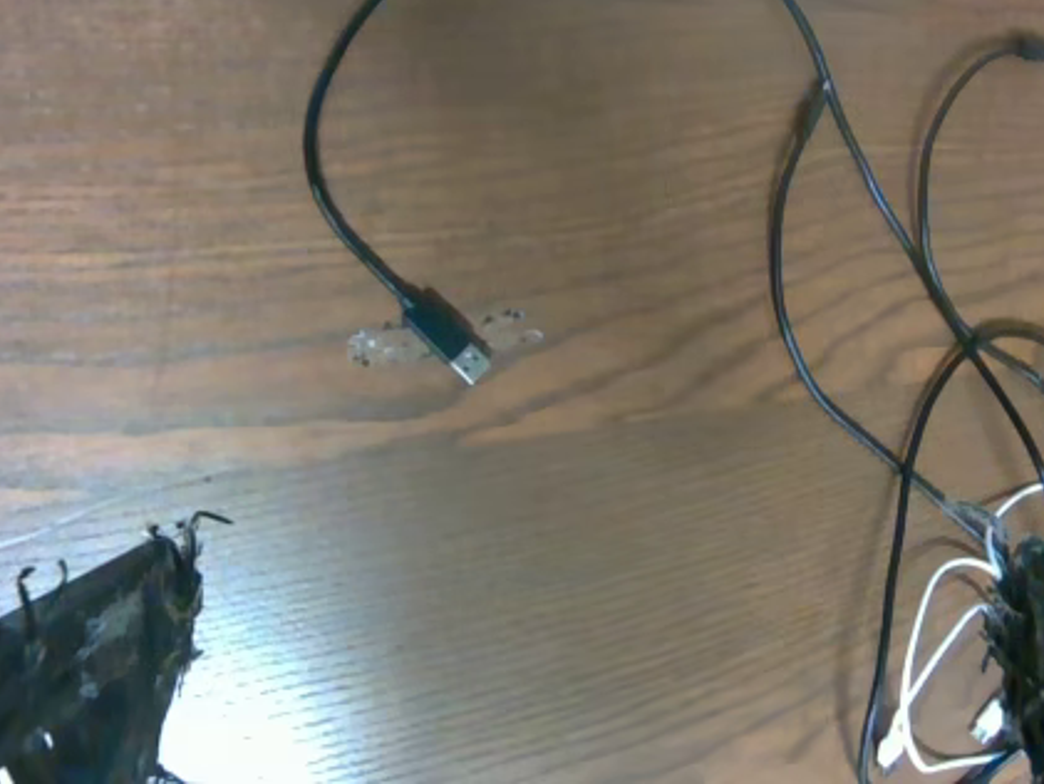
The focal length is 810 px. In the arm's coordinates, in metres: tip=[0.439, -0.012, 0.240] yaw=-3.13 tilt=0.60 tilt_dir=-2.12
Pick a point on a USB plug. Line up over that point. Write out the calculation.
USB plug: at (450, 336)
Going straight down, the gripper lands at: (371, 458)
Offset right in the picture ≈ 0.030 m
Offset up in the picture ≈ 0.051 m
Picture right, in the arm's axes = (cos(yaw), sin(yaw)) = (cos(-3.13), sin(-3.13)) = (-1.000, -0.012)
Picture up, in the arm's axes = (-sin(yaw), cos(yaw)) = (0.012, -1.000)
Move = offset right × picture right + offset up × picture up = 0.030 × (-1.000, -0.012) + 0.051 × (0.012, -1.000) = (-0.029, -0.051) m
Target = tip + move = (0.439, -0.012) + (-0.029, -0.051) = (0.410, -0.063) m
Distance to move = √((-0.029)² + (-0.051)²) = 0.059 m
Lined up before moving (within 0.02 m)? 0.059 ≥ 0.02, so no
